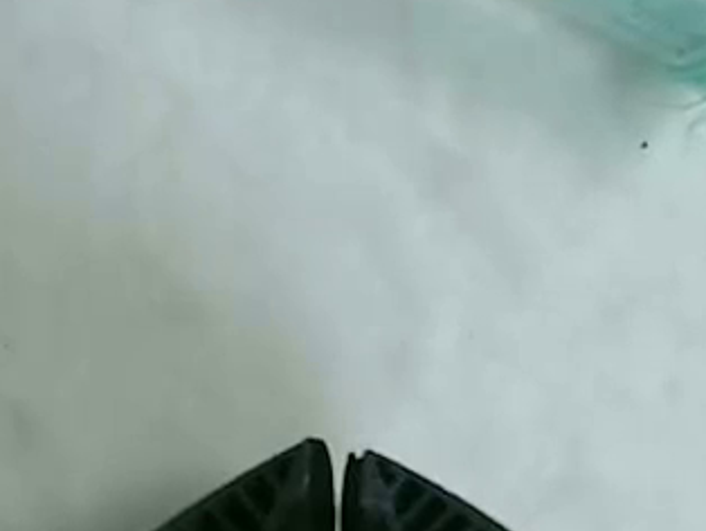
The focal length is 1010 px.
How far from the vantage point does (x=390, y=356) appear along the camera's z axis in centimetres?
16.2

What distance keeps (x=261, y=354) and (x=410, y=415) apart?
0.026m

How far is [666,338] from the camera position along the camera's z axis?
17.0 cm

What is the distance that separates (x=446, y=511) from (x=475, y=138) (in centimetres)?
7.4

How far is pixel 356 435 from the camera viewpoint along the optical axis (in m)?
0.160

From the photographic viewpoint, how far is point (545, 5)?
0.175 metres

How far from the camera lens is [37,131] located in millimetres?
159

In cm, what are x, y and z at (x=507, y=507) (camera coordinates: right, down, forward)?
(2.5, 3.9, 16.2)

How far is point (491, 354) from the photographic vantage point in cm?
16.5

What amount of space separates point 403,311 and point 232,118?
0.041m

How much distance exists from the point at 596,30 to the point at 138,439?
102 mm

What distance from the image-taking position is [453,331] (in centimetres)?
16.5

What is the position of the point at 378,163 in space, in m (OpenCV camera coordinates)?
(0.004, -0.017, 0.167)

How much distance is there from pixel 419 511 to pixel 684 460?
7.0 cm

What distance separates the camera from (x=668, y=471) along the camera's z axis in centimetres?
16.7

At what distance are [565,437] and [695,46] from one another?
70mm

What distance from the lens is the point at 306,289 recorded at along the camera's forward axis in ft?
0.531

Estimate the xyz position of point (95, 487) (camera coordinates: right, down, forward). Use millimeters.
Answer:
(-39, 33, 153)
